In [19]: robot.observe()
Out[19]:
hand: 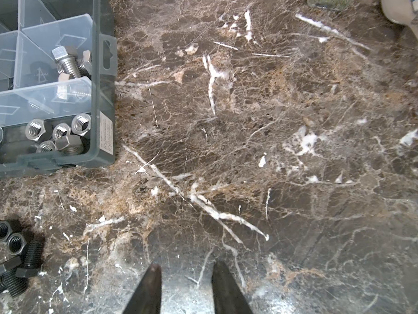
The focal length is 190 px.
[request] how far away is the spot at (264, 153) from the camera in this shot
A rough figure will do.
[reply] About 8 in
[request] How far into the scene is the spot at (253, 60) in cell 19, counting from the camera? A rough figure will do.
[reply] About 9 in
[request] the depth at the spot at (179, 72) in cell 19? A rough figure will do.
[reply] About 9 in
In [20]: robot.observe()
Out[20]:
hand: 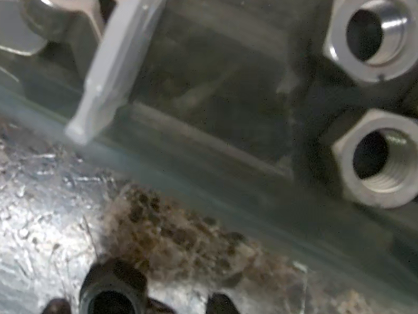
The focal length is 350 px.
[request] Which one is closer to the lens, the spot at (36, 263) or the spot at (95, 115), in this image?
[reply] The spot at (95, 115)
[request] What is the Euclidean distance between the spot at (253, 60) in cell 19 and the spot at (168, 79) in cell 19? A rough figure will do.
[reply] About 4 in
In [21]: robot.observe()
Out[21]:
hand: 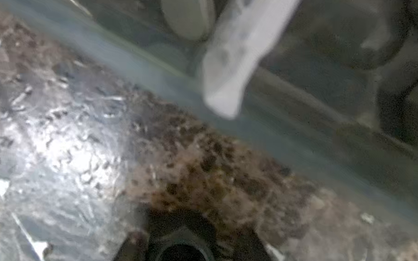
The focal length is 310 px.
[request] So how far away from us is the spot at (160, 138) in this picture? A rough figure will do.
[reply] About 4 in
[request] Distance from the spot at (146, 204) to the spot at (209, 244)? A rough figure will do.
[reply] About 1 in
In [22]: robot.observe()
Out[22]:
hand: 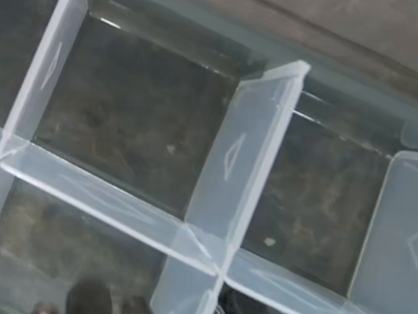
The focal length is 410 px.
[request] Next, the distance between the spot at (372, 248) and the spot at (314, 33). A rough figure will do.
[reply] About 3 in
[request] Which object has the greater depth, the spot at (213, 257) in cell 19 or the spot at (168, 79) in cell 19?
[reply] The spot at (168, 79) in cell 19
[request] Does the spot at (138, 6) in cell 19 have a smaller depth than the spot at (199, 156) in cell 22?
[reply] Nope
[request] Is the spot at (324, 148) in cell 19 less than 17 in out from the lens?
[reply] Yep
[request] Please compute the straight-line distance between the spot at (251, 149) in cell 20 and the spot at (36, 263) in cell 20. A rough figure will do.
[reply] About 3 in
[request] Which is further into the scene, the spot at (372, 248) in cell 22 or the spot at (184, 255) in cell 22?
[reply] The spot at (372, 248) in cell 22
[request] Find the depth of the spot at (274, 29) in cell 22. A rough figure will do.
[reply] About 7 in
